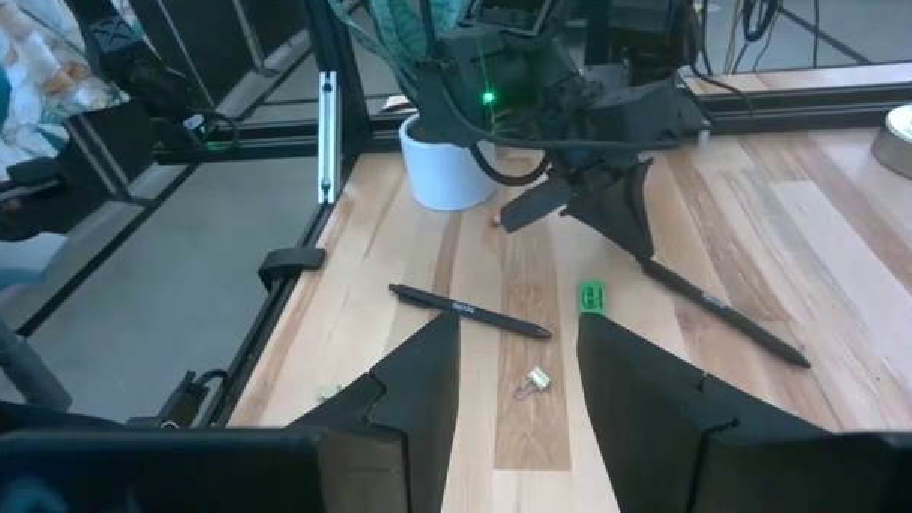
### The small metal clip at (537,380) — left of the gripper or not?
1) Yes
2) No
2

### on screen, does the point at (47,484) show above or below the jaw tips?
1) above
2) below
2

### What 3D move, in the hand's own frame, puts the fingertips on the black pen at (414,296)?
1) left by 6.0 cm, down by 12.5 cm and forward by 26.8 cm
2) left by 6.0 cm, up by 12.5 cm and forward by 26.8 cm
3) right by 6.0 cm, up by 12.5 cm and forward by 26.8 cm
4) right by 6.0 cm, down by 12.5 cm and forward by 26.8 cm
1

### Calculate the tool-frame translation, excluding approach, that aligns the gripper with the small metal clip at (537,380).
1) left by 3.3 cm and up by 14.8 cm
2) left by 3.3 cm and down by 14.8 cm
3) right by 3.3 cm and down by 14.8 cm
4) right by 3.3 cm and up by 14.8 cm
3

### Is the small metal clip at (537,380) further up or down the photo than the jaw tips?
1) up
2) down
2

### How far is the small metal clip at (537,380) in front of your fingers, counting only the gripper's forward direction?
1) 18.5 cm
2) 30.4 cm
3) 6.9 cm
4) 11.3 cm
1

